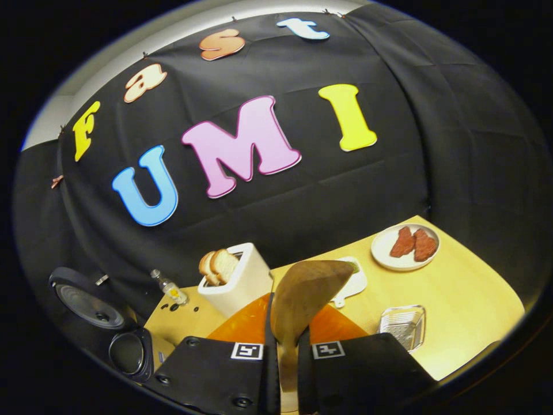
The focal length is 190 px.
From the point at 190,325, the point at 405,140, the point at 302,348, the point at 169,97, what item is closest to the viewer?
the point at 302,348

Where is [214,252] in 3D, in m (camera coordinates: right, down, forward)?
(-0.159, 0.128, 0.438)

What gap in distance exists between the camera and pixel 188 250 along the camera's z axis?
0.69 metres

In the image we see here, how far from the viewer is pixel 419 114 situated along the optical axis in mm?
553

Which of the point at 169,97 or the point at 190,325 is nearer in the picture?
the point at 190,325

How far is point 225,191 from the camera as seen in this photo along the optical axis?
2.065 feet

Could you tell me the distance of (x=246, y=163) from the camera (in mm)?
610

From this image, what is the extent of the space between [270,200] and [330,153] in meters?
0.29

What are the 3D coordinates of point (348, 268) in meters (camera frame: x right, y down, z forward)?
(0.031, 0.031, 0.072)

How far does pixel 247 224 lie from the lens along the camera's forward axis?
67.2cm

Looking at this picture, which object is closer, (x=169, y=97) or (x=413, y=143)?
(x=169, y=97)

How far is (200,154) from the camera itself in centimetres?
58.7

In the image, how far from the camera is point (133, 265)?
27.19 inches

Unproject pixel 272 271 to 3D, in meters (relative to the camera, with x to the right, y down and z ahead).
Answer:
(-0.017, 0.258, 0.623)

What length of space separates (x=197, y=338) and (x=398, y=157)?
34.34 inches

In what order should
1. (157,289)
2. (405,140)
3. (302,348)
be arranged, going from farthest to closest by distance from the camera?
(157,289) > (405,140) > (302,348)

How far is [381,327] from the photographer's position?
20.6 centimetres

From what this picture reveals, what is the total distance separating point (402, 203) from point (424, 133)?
410mm

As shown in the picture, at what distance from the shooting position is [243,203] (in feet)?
2.13

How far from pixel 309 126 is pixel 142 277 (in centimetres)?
112.2

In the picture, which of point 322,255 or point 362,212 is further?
point 362,212

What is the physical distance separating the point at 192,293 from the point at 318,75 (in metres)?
1.14

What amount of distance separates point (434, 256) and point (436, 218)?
538 mm
